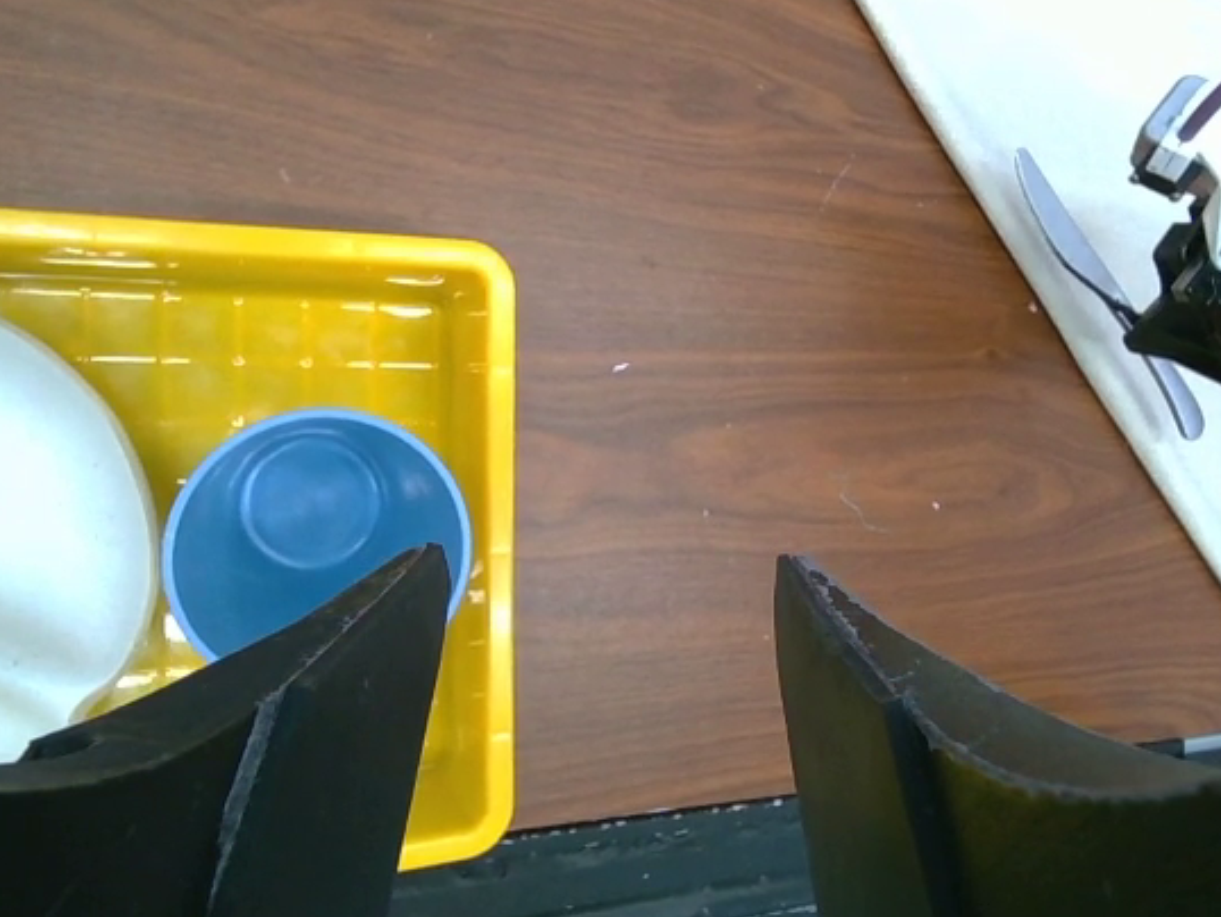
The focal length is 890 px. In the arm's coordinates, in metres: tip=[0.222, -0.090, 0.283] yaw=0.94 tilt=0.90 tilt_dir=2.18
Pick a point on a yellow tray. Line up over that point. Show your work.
Yellow tray: pixel (205, 330)
Spot straight below the gripper: (456, 499)
Offset right in the picture ~ -0.080 m
Offset up in the picture ~ 0.062 m
Picture right, in the arm's axes = (cos(yaw), sin(yaw)) = (cos(0.94), sin(0.94)) = (0.590, 0.808)
Picture up, in the arm's axes = (-sin(yaw), cos(yaw)) = (-0.808, 0.590)
Move = offset right * picture right + offset up * picture up = -0.080 * (0.590, 0.808) + 0.062 * (-0.808, 0.590) = (-0.097, -0.028) m
Goal = tip + move = (0.222, -0.090) + (-0.097, -0.028) = (0.125, -0.118) m
Length of the move = sqrt((-0.097)**2 + (-0.028)**2) = 0.101 m
Lined up already (within 0.02 m)? 0.101 >= 0.02, so no
